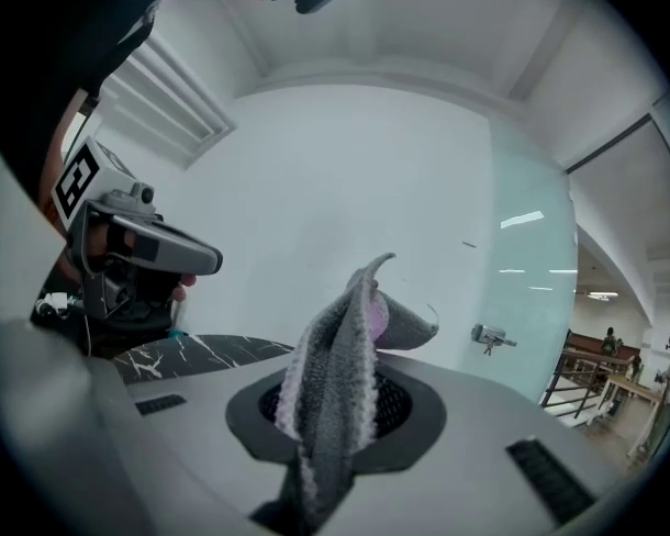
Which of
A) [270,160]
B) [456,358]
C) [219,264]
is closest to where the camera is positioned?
[219,264]

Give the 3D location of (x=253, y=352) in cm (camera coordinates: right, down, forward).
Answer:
(-30.5, 31.2, 54.5)

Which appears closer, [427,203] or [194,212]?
[427,203]

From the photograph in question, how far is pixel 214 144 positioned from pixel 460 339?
7.583 feet

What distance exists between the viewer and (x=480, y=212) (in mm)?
693

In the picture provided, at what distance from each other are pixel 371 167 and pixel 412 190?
25.8 cm

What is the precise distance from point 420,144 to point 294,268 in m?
1.029

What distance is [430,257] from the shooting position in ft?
2.444

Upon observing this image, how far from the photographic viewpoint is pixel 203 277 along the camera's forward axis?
1004mm

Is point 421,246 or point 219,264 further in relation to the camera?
point 421,246

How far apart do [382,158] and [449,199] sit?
0.431m

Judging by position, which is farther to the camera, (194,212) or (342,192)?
(194,212)

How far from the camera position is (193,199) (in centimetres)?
111.9

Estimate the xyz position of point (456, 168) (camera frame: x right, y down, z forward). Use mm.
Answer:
(688, -568, 734)

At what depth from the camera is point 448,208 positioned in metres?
0.736

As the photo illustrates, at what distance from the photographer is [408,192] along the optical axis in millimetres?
785

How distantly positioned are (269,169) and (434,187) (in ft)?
3.289

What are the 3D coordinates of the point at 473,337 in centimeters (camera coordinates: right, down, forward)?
(58.0, 29.3, 54.1)

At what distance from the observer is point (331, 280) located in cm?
83.5

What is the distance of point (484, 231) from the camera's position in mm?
683

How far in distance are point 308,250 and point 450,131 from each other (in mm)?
1187

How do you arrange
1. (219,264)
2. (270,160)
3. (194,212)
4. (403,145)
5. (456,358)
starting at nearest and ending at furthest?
(219,264)
(456,358)
(403,145)
(270,160)
(194,212)

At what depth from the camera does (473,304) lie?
674mm
